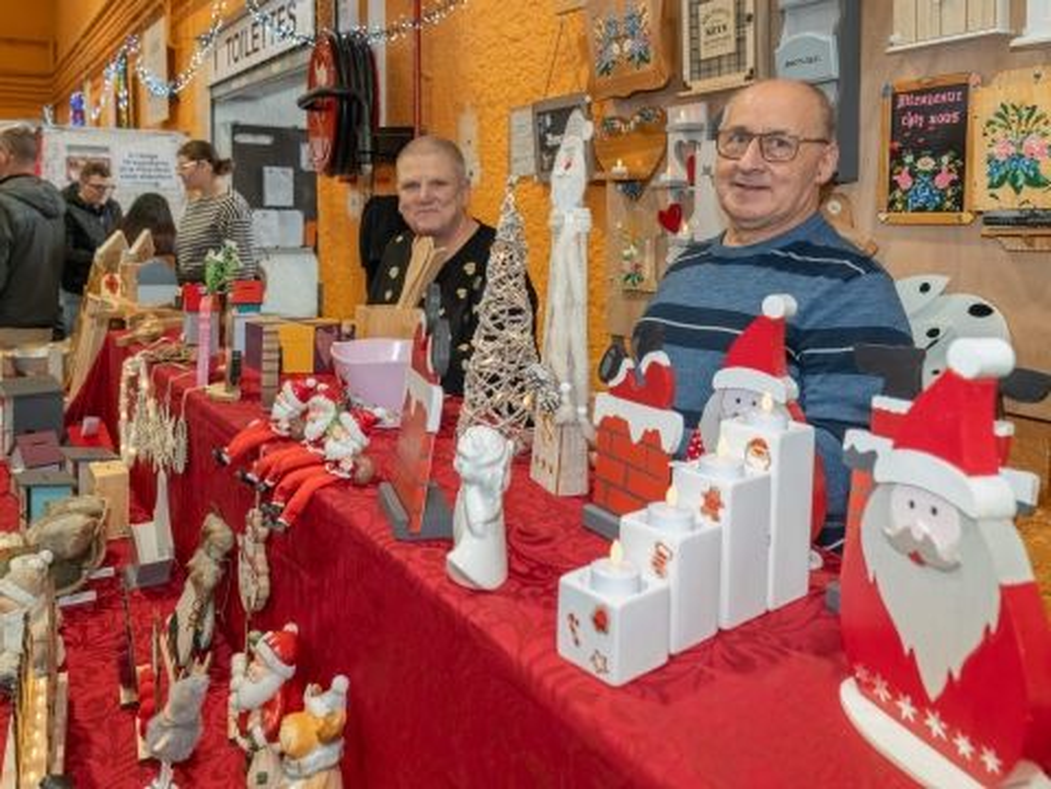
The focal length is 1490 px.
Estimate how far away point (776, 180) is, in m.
1.852
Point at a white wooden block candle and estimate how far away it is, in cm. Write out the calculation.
Location: (787, 494)
Edge pixels: (767, 408), (798, 599)
Apparent span = √((798 − 767)² + (599 − 408)²) = 193 px
Real span ≈ 17.0 cm
Distance from the camera = focal length × real span / apparent span = 1490 × 17.0 / 193 = 131.2 cm
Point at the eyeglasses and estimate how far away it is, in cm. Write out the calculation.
Location: (767, 145)
Edge pixels: (717, 143), (826, 143)
Apparent span = 826 − 717 = 109 px
Real span ≈ 13.6 cm
Distance from the camera = focal length × real span / apparent span = 1490 × 13.6 / 109 = 185.9 cm
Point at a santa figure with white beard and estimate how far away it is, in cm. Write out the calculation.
Location: (758, 389)
Edge pixels: (763, 301), (813, 538)
Apparent span = √((813 − 763)² + (538 − 301)²) = 242 px
Real span ≈ 22.6 cm
Distance from the camera = focal length × real span / apparent span = 1490 × 22.6 / 242 = 139.1 cm
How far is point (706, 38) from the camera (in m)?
2.375
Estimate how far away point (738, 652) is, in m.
1.252
